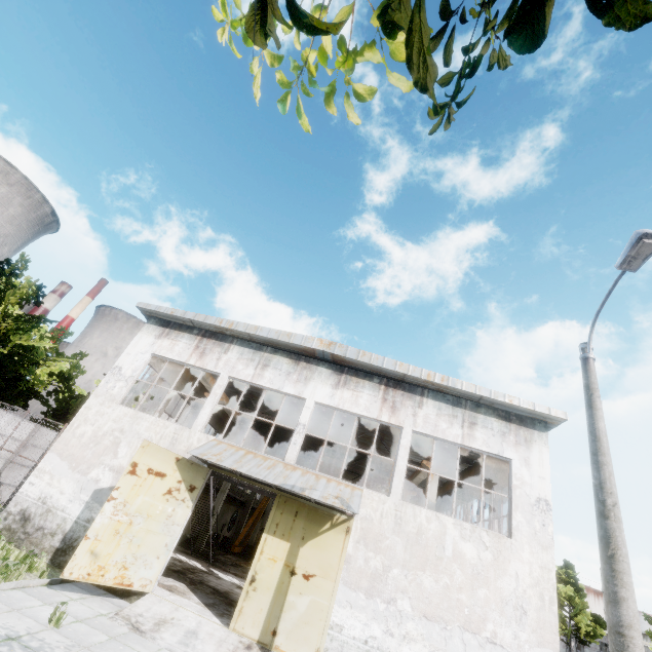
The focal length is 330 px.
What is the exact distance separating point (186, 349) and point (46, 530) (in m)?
7.95

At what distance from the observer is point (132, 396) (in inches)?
1134

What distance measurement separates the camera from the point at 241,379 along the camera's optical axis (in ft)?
47.8

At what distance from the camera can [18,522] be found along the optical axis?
1167cm

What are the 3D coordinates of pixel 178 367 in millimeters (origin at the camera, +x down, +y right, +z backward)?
(2493, -8783, -19472)

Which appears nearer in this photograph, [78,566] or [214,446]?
[78,566]

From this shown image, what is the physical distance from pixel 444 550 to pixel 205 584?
10.4m

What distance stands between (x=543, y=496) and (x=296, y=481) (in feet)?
28.6

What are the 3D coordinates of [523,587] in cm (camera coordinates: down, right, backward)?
(815, 611, -1016)

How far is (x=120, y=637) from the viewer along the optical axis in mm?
8011

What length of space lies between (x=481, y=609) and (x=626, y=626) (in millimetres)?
6454

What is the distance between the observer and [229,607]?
12.2m

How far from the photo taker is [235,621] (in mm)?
9932

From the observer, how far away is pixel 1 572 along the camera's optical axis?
316 inches

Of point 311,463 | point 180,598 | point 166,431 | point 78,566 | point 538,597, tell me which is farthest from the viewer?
point 311,463

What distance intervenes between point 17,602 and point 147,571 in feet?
10.9

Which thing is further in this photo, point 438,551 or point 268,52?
point 438,551

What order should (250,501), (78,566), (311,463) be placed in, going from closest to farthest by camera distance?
(78,566) < (250,501) < (311,463)

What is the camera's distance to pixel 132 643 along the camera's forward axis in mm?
7945

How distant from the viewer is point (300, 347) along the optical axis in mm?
14939

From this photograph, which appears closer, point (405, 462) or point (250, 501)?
point (405, 462)

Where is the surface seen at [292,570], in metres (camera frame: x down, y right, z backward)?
(7.92, -1.10, -10.57)

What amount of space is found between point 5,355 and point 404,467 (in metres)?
19.8
